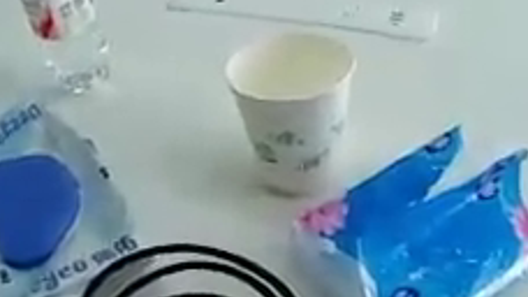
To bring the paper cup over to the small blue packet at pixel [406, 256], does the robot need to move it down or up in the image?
down
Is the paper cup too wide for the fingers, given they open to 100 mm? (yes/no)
No.
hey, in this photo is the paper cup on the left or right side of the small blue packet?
left
